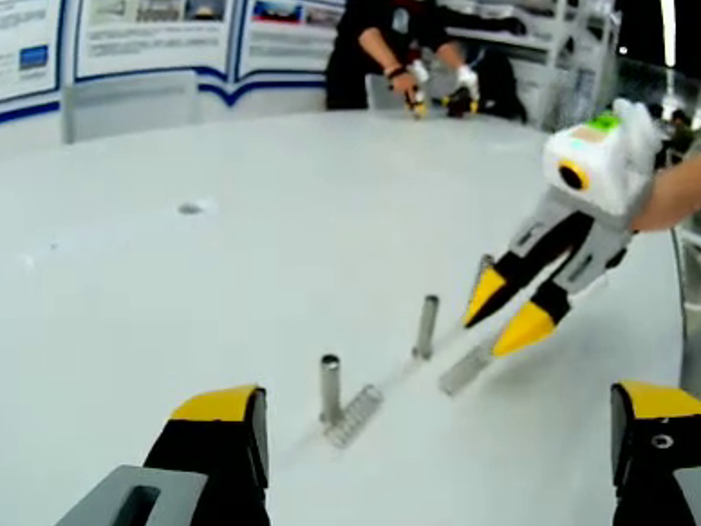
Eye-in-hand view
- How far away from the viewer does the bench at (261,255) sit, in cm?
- The bench at (261,255) sits about 42.7 cm away.
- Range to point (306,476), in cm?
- It's about 21.0 cm away.
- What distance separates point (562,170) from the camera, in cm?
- Roughly 22.8 cm.
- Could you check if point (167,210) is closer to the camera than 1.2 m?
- Yes.
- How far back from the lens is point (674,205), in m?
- That's 0.219 m.
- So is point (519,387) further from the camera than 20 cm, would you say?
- Yes.
